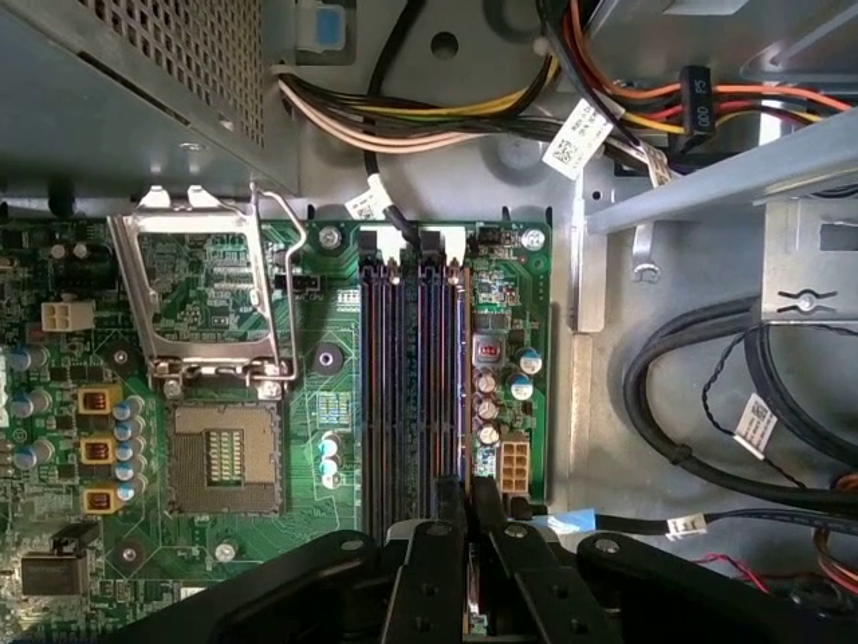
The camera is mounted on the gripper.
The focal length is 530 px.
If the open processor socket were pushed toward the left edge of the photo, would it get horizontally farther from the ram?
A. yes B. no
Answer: A. yes
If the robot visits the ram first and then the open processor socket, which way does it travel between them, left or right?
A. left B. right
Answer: A. left
